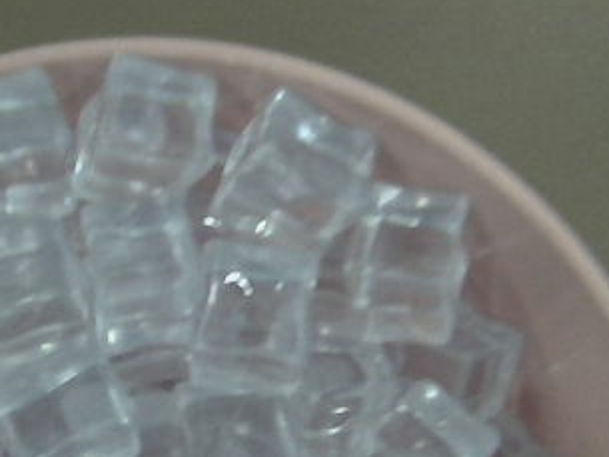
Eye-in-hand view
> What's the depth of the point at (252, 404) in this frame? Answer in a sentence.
Measured from the camera, the point at (252, 404) is 7.3in away.
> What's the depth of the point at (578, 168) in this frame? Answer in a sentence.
Measured from the camera, the point at (578, 168) is 11.3in away.
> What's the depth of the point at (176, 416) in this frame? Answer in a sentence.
Measured from the camera, the point at (176, 416) is 7.3in away.
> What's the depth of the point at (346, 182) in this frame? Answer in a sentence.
Measured from the camera, the point at (346, 182) is 7.1in away.
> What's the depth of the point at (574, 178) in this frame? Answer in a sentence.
Measured from the camera, the point at (574, 178) is 11.3in away.
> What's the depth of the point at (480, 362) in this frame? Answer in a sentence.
Measured from the camera, the point at (480, 362) is 7.6in away.
